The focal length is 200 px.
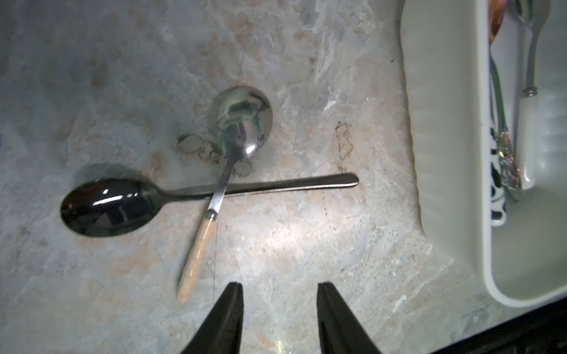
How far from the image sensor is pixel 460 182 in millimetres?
139

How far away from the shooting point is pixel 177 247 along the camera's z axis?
166 millimetres

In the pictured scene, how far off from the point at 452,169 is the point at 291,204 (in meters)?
0.122

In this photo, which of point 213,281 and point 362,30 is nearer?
point 362,30

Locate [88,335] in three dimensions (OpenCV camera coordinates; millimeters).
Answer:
(-164, 125, 169)

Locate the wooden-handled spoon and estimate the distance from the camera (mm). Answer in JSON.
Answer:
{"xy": [229, 166], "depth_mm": 157}

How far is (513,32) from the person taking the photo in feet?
0.547

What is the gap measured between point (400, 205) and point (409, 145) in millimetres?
53

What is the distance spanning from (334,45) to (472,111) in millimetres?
101

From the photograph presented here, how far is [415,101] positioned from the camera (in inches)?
6.25

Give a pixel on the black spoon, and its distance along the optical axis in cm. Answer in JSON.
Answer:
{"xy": [172, 195], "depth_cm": 15.4}

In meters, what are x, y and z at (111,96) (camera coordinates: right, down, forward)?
(-0.117, -0.055, 0.138)

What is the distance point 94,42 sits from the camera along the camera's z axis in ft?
0.427

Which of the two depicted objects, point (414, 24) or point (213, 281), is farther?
point (213, 281)

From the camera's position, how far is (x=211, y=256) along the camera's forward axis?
172mm

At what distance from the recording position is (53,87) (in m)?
0.131

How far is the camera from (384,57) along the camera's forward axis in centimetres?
16.0

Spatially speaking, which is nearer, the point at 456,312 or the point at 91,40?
the point at 91,40

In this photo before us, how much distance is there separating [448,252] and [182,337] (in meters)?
0.248

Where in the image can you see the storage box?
(444, 123)
